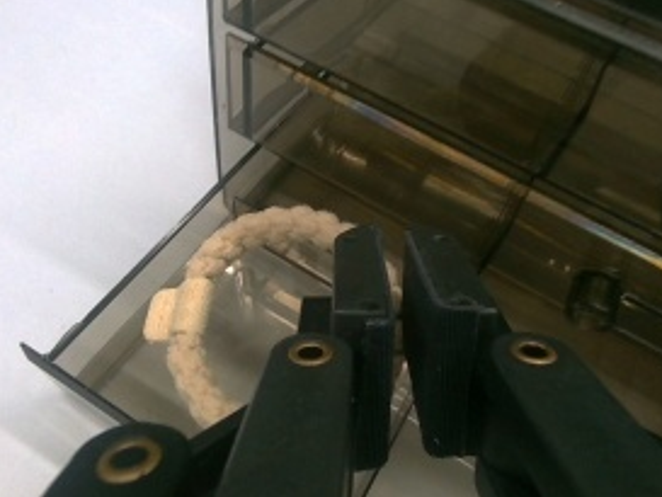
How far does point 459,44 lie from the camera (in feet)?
0.309

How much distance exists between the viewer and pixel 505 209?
0.379ft

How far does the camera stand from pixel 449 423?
7.6cm

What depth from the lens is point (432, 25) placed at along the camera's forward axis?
0.310ft

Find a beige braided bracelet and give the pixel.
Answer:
(221, 272)

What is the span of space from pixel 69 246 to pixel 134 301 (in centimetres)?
3.1

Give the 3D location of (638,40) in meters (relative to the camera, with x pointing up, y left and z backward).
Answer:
(0.032, -0.047, -0.079)

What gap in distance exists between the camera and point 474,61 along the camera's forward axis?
3.75 inches

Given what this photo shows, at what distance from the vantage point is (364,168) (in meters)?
0.131

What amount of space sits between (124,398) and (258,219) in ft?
0.216

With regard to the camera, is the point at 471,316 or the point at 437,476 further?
the point at 437,476

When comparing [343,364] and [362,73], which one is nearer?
[343,364]

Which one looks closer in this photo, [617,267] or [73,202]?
[617,267]

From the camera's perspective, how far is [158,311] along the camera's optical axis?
0.330 feet

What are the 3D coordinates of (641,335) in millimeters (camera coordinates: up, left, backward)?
(-20, -69, -117)

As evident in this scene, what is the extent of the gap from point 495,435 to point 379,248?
0.122 feet

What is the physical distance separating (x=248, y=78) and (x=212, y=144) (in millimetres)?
67

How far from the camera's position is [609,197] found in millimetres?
99
